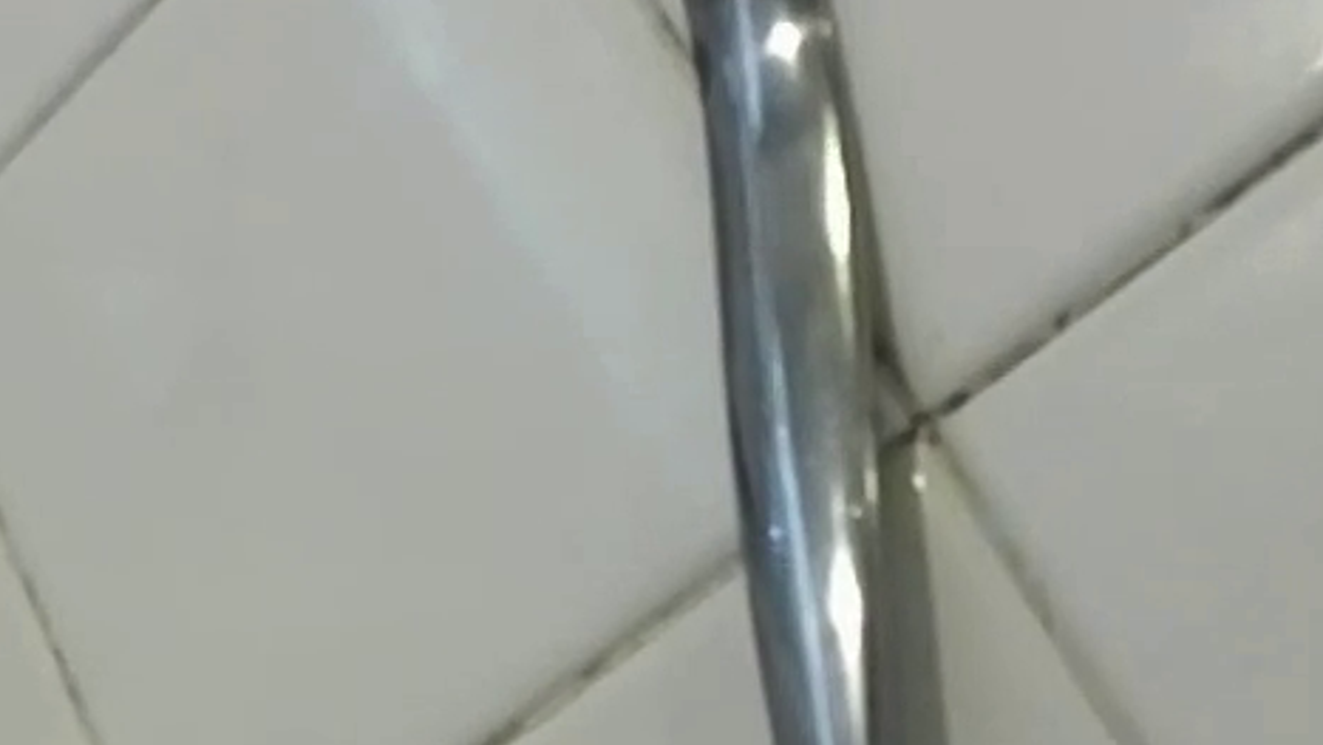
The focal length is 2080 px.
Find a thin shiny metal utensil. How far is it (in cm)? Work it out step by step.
Pixel: (839, 587)
Opposite edges: (757, 654), (930, 626)
Size in the image = √((930 − 757)² + (654 − 626)²) = 175 px
True size ≈ 1.8 cm
Depth = focal length × true size ÷ size in the image = 2080 × 1.8 ÷ 175 = 21.4 cm
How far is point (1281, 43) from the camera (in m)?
0.189
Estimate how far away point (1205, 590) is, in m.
0.190
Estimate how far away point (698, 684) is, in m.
0.218
